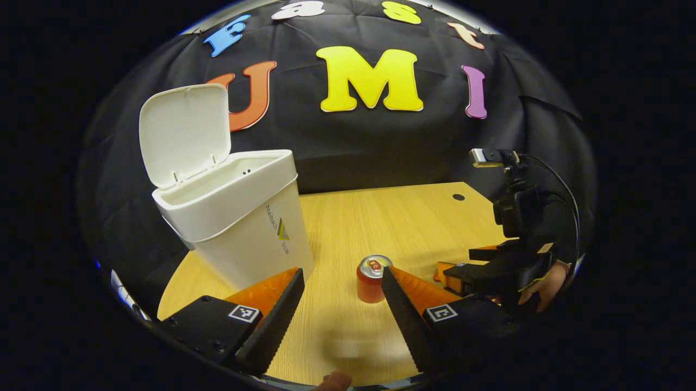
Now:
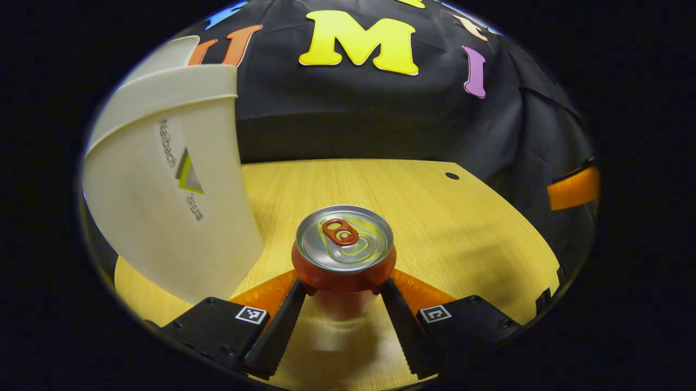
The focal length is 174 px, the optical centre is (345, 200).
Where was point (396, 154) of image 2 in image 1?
[409, 181]
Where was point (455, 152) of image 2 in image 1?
[464, 171]
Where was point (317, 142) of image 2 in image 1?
[343, 177]
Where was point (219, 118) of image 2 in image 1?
[292, 194]
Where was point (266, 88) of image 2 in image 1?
[297, 134]
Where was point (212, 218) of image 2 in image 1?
[292, 251]
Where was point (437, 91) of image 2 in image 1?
[441, 122]
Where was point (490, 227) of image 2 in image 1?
[484, 241]
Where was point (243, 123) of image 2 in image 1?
hidden
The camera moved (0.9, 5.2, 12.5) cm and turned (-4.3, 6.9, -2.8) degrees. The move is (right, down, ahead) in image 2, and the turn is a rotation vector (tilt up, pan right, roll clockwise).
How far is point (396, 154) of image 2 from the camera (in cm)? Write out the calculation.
Match in image 1: (409, 181)
Lens distortion: too large to triangulate
Estimated depth: about 55.7 cm
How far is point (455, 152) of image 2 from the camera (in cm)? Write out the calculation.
Match in image 1: (464, 171)
Lens distortion: too large to triangulate
Estimated depth: about 55.5 cm
